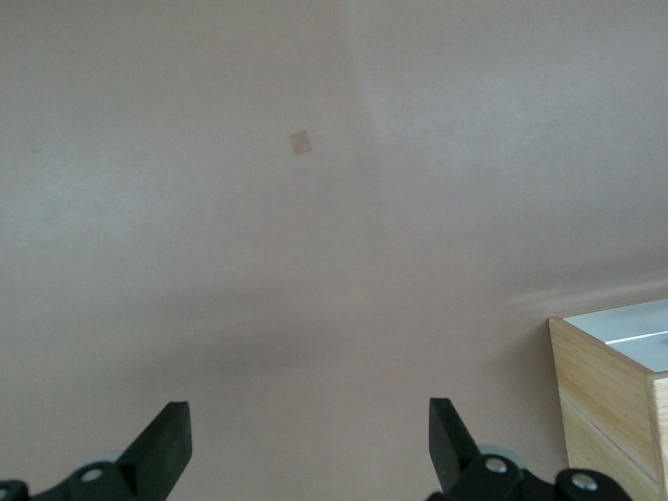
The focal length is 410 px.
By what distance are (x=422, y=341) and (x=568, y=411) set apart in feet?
0.73

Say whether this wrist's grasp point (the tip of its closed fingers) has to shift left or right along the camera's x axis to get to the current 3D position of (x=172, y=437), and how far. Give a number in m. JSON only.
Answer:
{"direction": "left", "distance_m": 0.045}

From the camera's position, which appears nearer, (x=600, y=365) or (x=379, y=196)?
(x=600, y=365)

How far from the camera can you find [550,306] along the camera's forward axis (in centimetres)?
57.1

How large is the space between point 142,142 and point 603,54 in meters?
0.63

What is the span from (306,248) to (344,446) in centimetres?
30.6

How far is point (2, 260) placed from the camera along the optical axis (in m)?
0.59

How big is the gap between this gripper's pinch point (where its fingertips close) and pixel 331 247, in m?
0.41

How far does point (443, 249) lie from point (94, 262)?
0.50 meters

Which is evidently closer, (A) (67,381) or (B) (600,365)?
(B) (600,365)

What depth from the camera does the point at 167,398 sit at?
610mm

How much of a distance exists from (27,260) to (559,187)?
76.8cm

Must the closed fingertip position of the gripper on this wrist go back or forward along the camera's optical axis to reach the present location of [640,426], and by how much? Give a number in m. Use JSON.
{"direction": "forward", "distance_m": 0.234}

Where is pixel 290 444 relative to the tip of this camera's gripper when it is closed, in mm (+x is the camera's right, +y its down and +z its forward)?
(-61, 226, 449)

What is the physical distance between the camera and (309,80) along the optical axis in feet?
1.78

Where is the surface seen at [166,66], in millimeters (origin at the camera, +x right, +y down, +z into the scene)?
(-233, -257, 547)

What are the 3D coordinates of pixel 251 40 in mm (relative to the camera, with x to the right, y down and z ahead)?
(-116, -288, 538)

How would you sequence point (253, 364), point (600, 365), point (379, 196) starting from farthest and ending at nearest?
1. point (253, 364)
2. point (379, 196)
3. point (600, 365)

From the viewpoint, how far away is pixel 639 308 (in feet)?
1.75

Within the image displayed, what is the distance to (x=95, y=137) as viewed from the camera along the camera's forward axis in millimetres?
563

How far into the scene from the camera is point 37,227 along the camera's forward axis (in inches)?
22.95

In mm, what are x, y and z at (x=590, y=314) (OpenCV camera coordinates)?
(346, 82, 549)

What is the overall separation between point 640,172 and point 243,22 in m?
0.57

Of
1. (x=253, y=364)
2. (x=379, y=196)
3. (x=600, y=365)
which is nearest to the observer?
(x=600, y=365)

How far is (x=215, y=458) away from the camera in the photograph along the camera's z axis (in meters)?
0.62

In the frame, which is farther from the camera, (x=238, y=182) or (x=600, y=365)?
(x=238, y=182)

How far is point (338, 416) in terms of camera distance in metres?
0.60
